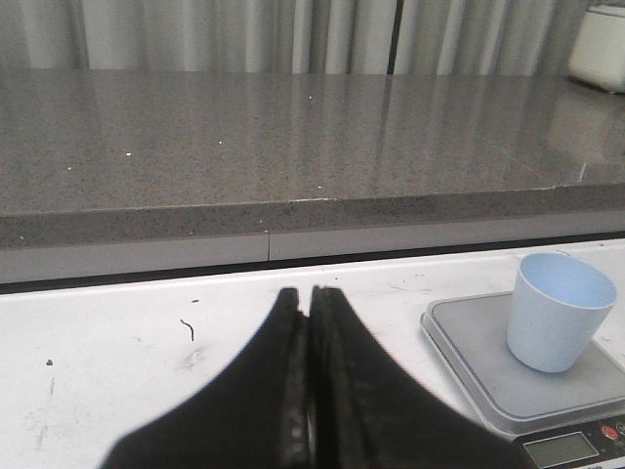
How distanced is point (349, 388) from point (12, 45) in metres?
1.156

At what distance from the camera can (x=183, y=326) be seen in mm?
490

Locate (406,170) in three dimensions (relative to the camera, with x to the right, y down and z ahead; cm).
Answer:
(12.5, -5.6, 63.9)

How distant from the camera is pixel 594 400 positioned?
39.5cm

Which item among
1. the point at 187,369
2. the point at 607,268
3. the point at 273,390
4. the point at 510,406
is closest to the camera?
the point at 273,390

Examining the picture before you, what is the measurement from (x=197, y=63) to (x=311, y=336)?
1.047 metres

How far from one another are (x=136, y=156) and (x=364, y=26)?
69.6cm

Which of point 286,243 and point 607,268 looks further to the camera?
point 607,268

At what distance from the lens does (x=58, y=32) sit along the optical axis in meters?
0.998

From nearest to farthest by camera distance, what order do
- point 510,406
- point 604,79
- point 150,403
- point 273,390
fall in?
point 273,390, point 510,406, point 150,403, point 604,79

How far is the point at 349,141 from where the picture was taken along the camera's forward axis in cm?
72.5

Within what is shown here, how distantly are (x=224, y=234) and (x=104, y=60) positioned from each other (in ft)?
2.259

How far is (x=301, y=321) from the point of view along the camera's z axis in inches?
4.34

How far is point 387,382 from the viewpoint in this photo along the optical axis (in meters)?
0.077

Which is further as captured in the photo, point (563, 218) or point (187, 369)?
point (563, 218)

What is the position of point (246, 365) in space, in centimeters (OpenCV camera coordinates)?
(-1.1, 2.6, 8.2)

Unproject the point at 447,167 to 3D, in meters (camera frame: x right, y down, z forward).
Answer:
(0.183, -0.062, 0.654)

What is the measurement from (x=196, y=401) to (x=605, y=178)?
0.718m

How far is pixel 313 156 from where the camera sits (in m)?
0.661

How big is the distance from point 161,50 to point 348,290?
77.7cm

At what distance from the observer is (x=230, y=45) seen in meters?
1.076

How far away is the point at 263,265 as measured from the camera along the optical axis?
1.939 feet

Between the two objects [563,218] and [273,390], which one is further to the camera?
[563,218]
